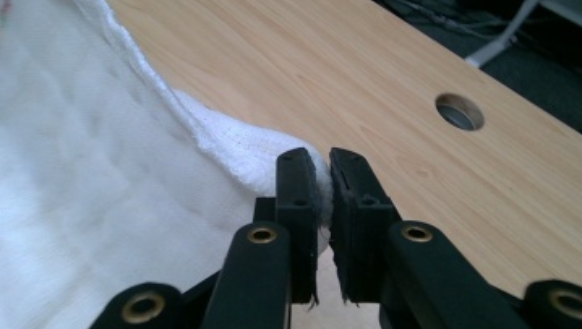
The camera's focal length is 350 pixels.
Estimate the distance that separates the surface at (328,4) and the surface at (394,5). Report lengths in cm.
162.7cm.
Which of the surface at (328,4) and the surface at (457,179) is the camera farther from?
The surface at (328,4).
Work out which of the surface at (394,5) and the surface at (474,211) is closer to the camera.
The surface at (474,211).
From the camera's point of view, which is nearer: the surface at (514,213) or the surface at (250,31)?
The surface at (514,213).
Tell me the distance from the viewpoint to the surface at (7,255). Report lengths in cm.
18.8cm.
